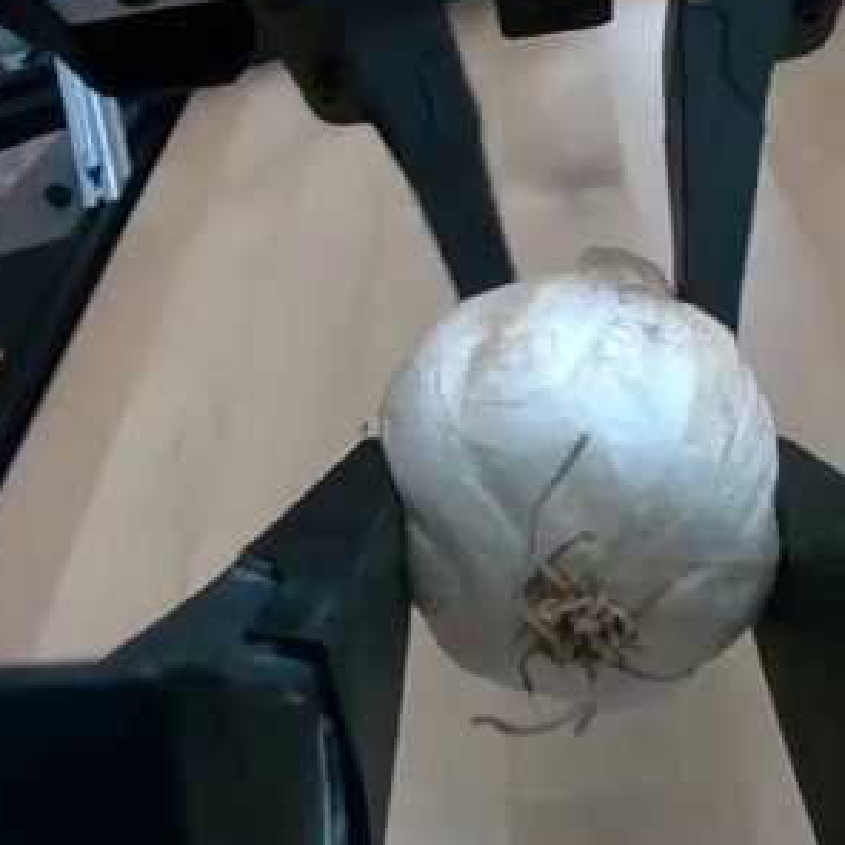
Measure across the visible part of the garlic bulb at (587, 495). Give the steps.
Physical size: about 4.3 cm
Edge pixels: (497, 293), (671, 681)
Size in pixels = sqrt((671 - 497)^2 + (681 - 293)^2) = 425 px
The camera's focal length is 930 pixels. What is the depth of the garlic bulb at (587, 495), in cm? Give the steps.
Depth = focal length * physical size / size in pixels = 930 * 4.3 / 425 = 9.4 cm
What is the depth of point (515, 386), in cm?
9.0
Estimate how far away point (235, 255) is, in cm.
37.5
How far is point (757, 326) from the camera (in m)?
0.256
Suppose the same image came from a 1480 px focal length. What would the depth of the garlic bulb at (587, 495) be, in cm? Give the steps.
Depth = focal length * physical size / size in pixels = 1480 * 4.3 / 425 = 15.0 cm
